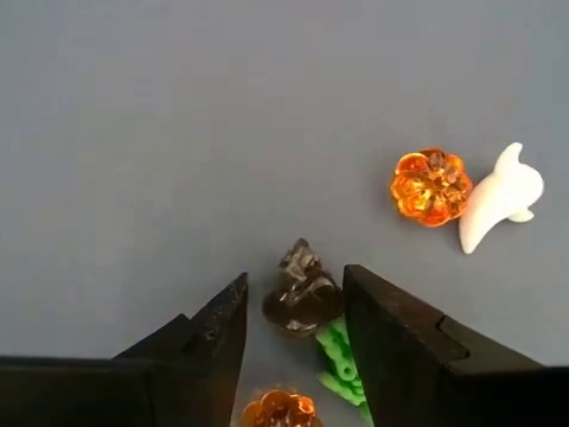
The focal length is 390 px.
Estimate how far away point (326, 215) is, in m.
0.118
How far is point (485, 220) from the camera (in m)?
0.117
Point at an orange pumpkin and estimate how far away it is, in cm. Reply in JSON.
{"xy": [430, 185], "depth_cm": 11.5}
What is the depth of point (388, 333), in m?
0.075
